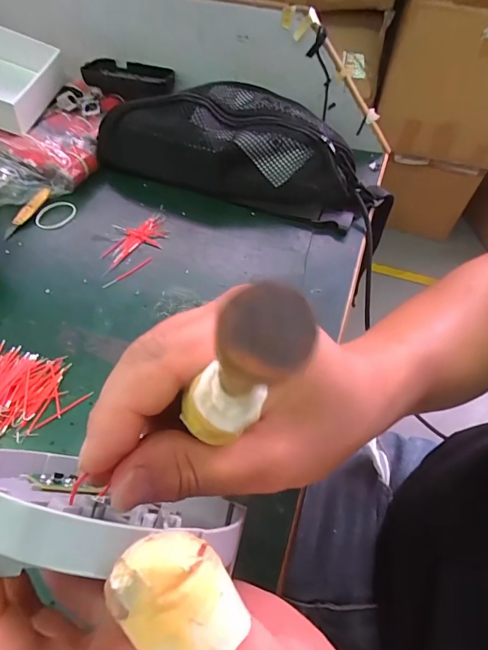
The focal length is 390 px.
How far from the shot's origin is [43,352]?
0.32 m

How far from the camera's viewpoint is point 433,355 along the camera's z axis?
8.89 inches

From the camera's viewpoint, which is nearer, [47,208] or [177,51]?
[47,208]

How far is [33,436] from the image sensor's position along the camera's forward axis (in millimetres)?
284

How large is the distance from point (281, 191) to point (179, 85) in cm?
20.9

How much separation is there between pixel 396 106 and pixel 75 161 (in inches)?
37.31

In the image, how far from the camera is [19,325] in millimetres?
338

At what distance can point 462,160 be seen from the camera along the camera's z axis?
122.3 cm

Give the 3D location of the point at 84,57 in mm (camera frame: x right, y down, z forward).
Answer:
(-211, -355, 521)

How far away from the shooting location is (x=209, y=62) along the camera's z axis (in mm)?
474

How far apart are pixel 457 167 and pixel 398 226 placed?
299 millimetres

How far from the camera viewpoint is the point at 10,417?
0.29 meters

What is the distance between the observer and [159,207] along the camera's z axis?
1.429 ft

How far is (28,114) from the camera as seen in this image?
437 millimetres

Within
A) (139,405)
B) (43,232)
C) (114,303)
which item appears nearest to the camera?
(139,405)

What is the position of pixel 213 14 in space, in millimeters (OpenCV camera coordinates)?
(-34, -339, 429)

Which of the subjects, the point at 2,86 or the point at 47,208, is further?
the point at 2,86

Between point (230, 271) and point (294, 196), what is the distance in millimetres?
117

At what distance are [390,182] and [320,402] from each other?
1372 millimetres

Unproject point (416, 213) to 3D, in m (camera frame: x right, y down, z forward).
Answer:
(0.632, -0.409, 1.443)

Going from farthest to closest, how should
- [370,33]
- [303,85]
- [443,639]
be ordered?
[370,33] → [303,85] → [443,639]

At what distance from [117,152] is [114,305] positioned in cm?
19.5

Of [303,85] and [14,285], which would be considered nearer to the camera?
[14,285]
